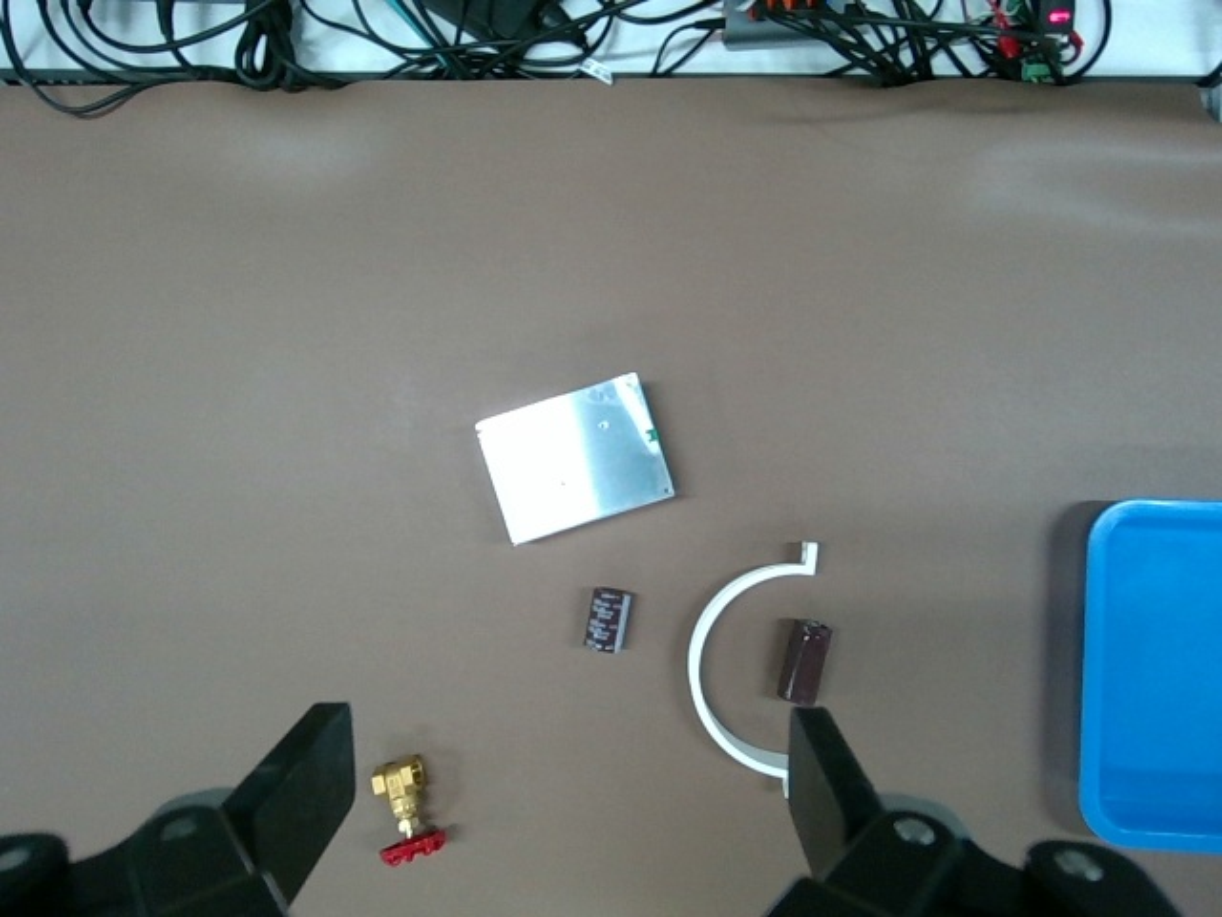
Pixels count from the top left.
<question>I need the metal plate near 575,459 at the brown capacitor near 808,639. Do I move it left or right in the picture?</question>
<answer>right</answer>
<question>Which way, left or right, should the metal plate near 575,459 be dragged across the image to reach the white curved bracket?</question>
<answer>right</answer>
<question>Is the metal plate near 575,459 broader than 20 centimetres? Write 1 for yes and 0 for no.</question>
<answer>0</answer>
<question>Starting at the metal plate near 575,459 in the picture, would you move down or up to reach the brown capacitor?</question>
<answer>down</answer>
